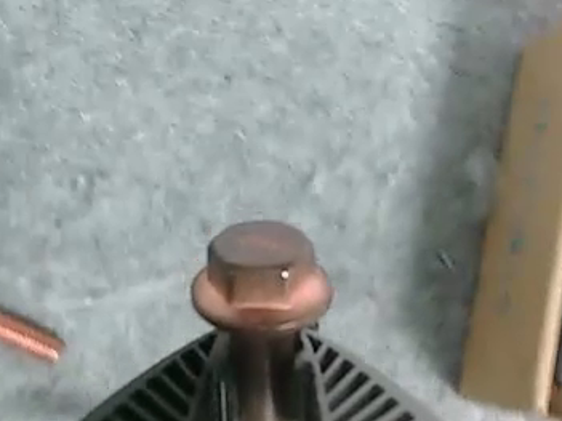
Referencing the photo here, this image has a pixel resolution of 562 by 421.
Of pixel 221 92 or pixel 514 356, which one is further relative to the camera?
pixel 221 92

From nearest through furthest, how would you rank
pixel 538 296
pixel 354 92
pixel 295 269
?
pixel 295 269 → pixel 538 296 → pixel 354 92

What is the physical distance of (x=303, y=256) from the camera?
0.113m

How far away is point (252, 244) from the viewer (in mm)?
116

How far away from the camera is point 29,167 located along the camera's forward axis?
248mm

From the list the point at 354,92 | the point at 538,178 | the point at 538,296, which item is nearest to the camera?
the point at 538,296

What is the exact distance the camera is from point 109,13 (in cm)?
26.3

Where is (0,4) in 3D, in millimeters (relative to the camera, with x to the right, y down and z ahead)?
(-97, -71, 255)

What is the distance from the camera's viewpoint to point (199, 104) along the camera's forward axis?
0.264 meters

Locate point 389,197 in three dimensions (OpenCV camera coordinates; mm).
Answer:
(42, -5, 275)

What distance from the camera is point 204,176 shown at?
260 mm

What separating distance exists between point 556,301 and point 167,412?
16.1 centimetres

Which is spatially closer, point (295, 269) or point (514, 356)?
point (295, 269)

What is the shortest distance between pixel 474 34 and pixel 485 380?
0.137 metres

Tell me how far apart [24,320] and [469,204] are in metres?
0.169

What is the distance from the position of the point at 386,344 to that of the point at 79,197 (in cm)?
12.2

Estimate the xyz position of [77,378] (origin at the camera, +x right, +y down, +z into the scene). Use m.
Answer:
(-0.068, 0.056, 0.240)

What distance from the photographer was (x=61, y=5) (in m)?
0.260

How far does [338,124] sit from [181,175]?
0.207ft

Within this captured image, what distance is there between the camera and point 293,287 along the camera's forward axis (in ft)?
0.362

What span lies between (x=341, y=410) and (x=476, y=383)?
0.566 ft

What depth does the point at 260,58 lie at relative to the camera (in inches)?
10.72

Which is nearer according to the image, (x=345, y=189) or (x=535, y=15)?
(x=345, y=189)
